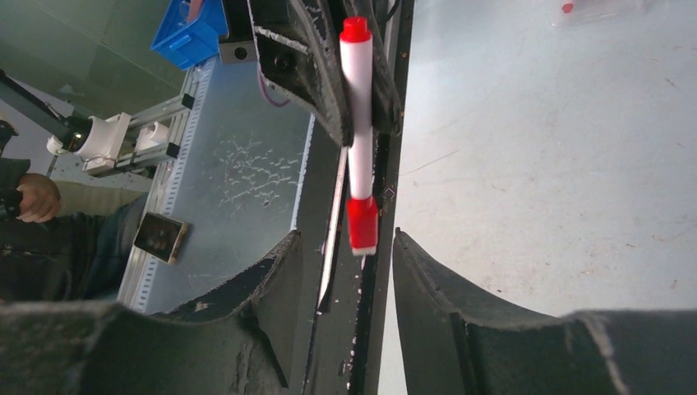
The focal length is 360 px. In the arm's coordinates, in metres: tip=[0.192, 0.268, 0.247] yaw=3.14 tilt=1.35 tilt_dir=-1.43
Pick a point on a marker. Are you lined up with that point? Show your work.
Marker: at (354, 37)
Where the gripper would land if lowered vertically: (369, 247)
Offset right in the image: about 0.037 m (measured parallel to the ground, though from here the point appears left of the landing spot)
Offset up in the image: about 0.044 m
Image right, in the arm's axes = (cos(yaw), sin(yaw)) = (cos(3.14), sin(3.14)) = (-1.000, 0.002)
Image up, in the arm's axes = (-sin(yaw), cos(yaw)) = (-0.002, -1.000)
Move = offset right * image right + offset up * image up = 0.037 * (-1.000, 0.002) + 0.044 * (-0.002, -1.000) = (-0.037, -0.044) m
New position = tip + move = (0.192, 0.268) + (-0.037, -0.044) = (0.155, 0.224) m
Length of the move = sqrt((-0.037)^2 + (-0.044)^2) = 0.057 m
Lined up (within 0.02 m)? 0.057 >= 0.02, so no
